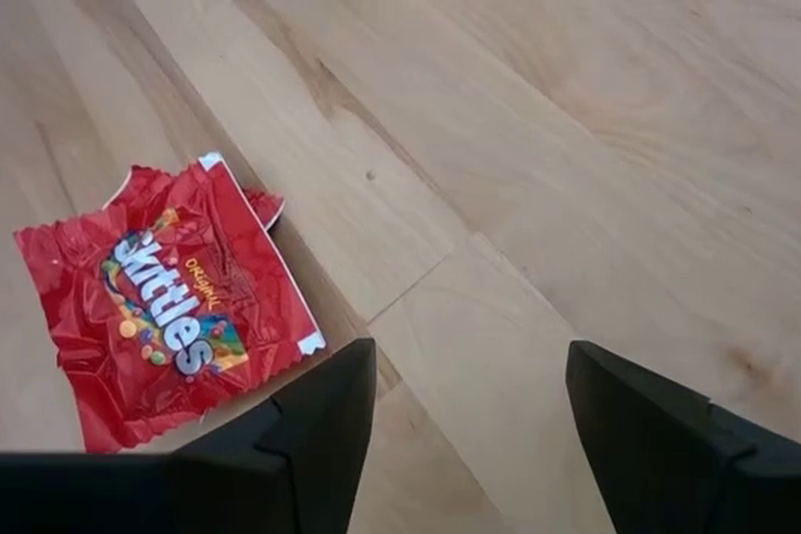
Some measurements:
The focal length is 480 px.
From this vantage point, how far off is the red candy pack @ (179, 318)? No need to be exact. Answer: Roughly 15cm.
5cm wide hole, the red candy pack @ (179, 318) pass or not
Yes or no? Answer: No.
